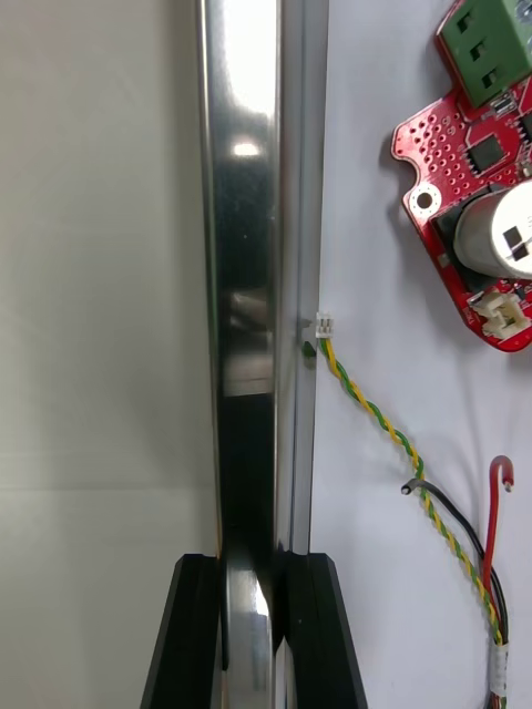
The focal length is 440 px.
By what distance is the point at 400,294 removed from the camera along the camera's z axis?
9.8cm

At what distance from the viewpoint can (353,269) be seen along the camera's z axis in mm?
96

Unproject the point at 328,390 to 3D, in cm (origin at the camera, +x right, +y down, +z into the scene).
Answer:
(1.7, 0.9, 10.4)

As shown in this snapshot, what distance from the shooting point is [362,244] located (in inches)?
3.72

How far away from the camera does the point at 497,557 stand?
4.72 inches

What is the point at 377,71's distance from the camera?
0.08 metres

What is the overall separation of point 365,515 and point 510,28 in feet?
0.35

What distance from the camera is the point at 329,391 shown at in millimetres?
104

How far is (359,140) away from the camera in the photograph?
0.286 feet

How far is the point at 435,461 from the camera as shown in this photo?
0.11 m

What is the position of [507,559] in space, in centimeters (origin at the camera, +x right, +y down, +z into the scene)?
(7.0, 5.7, 12.1)

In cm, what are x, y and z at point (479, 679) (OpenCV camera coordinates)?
(6.9, 10.1, 13.4)

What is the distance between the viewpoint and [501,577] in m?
0.12
